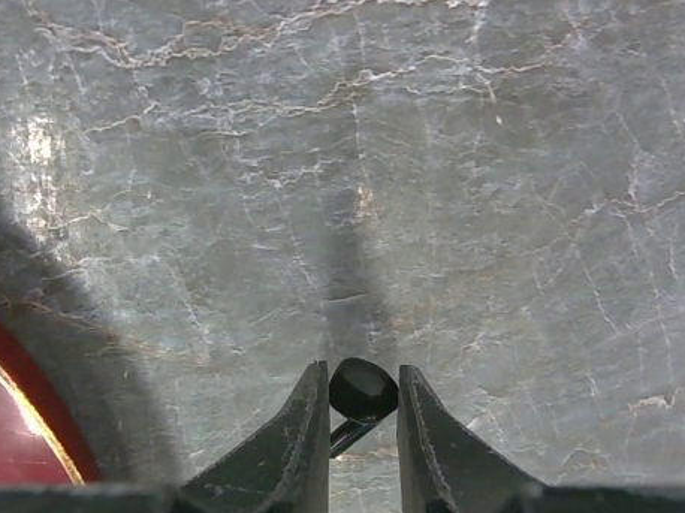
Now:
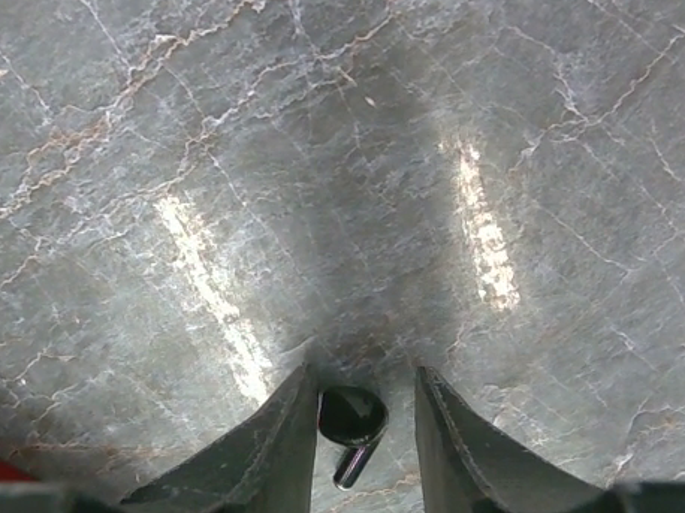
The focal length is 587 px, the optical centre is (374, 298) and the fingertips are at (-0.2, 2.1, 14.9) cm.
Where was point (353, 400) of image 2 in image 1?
[369, 375]
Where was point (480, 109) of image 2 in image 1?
[572, 164]
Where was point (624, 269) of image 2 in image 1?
[614, 330]
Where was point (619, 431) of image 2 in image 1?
[558, 460]
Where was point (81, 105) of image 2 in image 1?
[261, 4]
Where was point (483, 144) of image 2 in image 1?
[563, 192]
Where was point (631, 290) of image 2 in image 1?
[612, 349]
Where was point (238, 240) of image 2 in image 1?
[340, 184]
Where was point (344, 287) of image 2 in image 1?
[407, 262]
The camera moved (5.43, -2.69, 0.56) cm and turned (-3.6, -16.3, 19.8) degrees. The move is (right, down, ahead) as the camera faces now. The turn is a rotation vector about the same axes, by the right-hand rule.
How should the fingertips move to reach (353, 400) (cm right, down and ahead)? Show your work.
Same point in image 1: (369, 375)
Lens distortion: small
Without the rotation = (369, 375) rotated by (3.6, 16.3, -19.8) degrees = (558, 308)
Parallax in x = 558 - 353 = 205 px
Pixels from centre = 558 - 374 = 184 px
Depth = (focal length * move right - pixels from centre * move ahead) / parallax = (587 * 5.43 - 184 * 0.56) / 205 = (3187.41 - 103.04) / 205 = 3084.37 / 205 = 15.0 cm
Right of the camera = (x - centre x) * depth / focal length = (353 - 374) * 15.0 / 587 = -0.5 cm
Down from the camera = (y - centre y) * depth / focal length = (400 - 298) * 15.0 / 587 = 2.6 cm
Offset = (right, down, depth) - fingertips = (-0.5, 2.6, 15.0) - (-0.2, 2.1, 14.9) = (-0.3, 0.5, 0.1) cm
Would closing now pinch that exact spot? yes
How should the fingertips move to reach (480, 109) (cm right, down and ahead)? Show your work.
Same point in image 1: (572, 164)
Lens distortion: small
Without the rotation = (572, 164) rotated by (3.6, 16.3, -19.8) degrees = (709, 2)
Parallax in x = 709 - 480 = 229 px
Pixels from centre = 709 - 374 = 335 px
Depth = (focal length * move right - pixels from centre * move ahead) / parallax = (587 * 5.43 - 335 * 0.56) / 229 = (3187.41 - 187.6) / 229 = 2999.81 / 229 = 13.1 cm
Right of the camera = (x - centre x) * depth / focal length = (480 - 374) * 13.1 / 587 = 2.4 cm
Down from the camera = (y - centre y) * depth / focal length = (109 - 298) * 13.1 / 587 = -4.2 cm
Offset = (right, down, depth) - fingertips = (2.4, -4.2, 13.1) - (-0.2, 2.1, 14.9) = (2.6, -6.3, -1.8) cm
Would closing now pinch that exact spot? no
